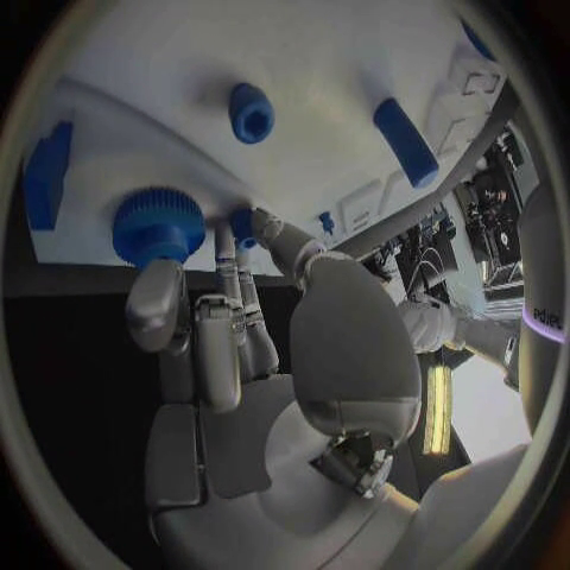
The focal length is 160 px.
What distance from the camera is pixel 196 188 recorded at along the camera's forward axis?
78 mm

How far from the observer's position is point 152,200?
62 mm

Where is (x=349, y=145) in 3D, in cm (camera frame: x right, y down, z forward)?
(4.0, -6.6, 7.6)

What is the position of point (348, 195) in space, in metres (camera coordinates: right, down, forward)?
(0.072, -0.076, 0.152)

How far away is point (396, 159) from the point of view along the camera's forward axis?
114mm

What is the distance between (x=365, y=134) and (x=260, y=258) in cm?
17.0

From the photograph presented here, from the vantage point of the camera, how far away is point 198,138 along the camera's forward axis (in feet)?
0.154

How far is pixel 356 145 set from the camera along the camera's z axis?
77 millimetres

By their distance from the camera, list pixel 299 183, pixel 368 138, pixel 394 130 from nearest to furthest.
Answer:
1. pixel 394 130
2. pixel 368 138
3. pixel 299 183

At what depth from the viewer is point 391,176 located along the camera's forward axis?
0.452 ft

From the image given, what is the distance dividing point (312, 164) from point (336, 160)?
0.65 inches

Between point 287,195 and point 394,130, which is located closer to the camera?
point 394,130

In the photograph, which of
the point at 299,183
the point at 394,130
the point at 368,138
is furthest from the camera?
the point at 299,183

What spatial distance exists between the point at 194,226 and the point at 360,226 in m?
0.241

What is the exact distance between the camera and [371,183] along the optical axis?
142 mm

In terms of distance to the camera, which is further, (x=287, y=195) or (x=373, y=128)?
(x=287, y=195)

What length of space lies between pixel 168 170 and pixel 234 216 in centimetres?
5.7

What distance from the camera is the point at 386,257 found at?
4.445ft

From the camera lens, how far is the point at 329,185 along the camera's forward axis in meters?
0.127

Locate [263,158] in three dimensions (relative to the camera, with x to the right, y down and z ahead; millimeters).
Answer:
(-9, -50, 70)

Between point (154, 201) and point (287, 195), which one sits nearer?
point (154, 201)

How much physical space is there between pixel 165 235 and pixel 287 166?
0.076 meters

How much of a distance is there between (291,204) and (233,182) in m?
0.059
